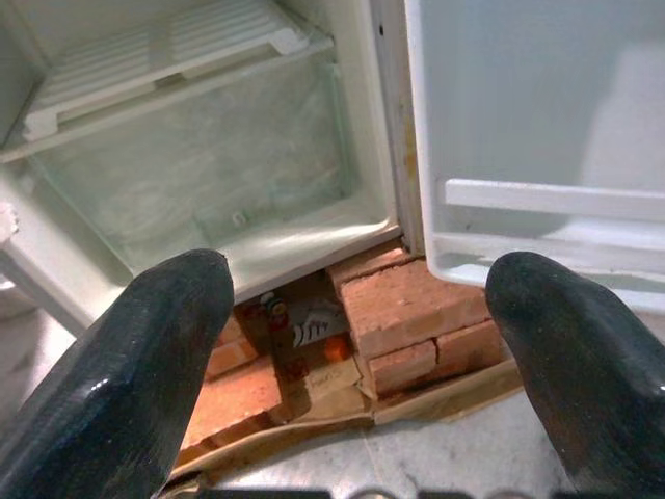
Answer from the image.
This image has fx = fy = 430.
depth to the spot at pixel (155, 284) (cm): 7.3
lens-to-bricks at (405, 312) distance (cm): 54.2
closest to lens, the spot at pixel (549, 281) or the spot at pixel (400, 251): spot at pixel (549, 281)
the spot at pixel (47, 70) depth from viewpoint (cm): 55.1
